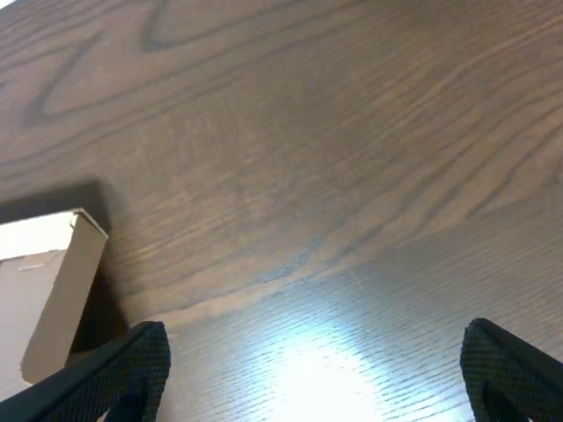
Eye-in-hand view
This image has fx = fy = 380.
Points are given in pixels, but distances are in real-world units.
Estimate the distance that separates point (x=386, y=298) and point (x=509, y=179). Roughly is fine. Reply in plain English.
distance from point (x=386, y=298) to point (x=509, y=179) is roughly 0.14 m
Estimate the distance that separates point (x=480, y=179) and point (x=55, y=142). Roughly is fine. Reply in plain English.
distance from point (x=480, y=179) to point (x=55, y=142) is roughly 0.39 m
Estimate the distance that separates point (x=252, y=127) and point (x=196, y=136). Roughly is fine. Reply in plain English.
distance from point (x=252, y=127) to point (x=196, y=136) is roughly 0.05 m
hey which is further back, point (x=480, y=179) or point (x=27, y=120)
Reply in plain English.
For point (x=480, y=179) versus point (x=27, y=120), the deeper object is point (x=27, y=120).
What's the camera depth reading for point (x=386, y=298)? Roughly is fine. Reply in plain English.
The distance from the camera to point (x=386, y=298) is 0.32 m.
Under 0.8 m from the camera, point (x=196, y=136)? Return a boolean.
true
